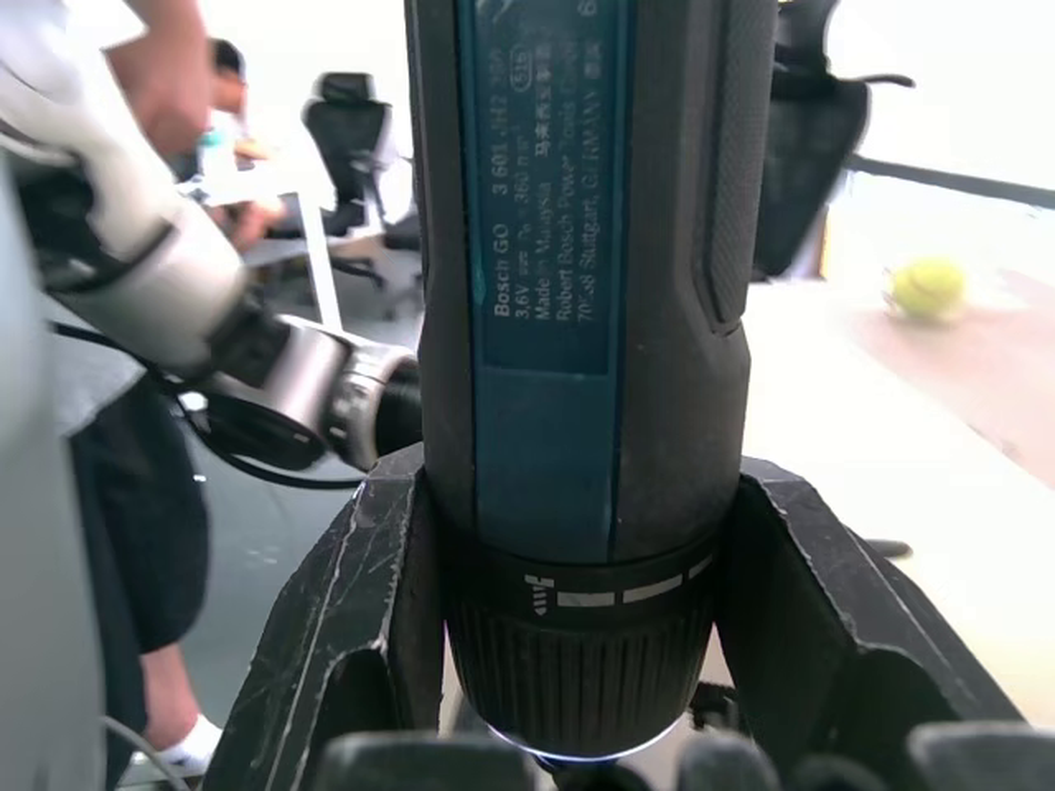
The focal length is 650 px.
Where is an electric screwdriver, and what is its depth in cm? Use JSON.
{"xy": [590, 131], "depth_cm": 5.8}
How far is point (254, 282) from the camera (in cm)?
29.3
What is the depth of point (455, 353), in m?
0.068
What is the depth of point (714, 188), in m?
0.060
